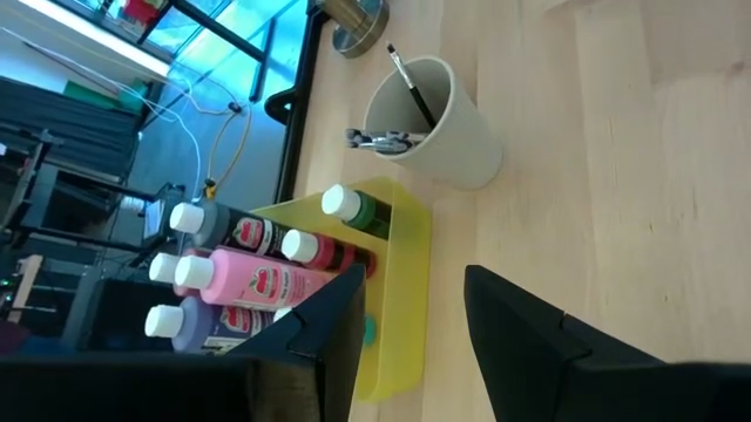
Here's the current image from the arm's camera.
**Vertical offset of the yellow tray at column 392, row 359 w.r.t. gripper axis, gripper frame. Roughly is fine. Answer in a sentence.**
Measured in the wrist cam image, the yellow tray's vertical distance from the end effector's aim line is 0.15 m down.

**The yellow tray: still ahead of the fingertips after they advance 0.3 m in the direction they face? Return a boolean.**
false

**From the camera, how far is the cup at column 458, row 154? Roughly is fine. Answer in a sentence.**
In this image, the depth of the cup is roughly 0.29 m.

**In the wrist view, how should the gripper be shifted to sit in line with the cup? Roughly is fine. Answer in a sentence.**
To center the cup on the tool axis, the gripper moves 0.05 m to the right and 0.00 m up.

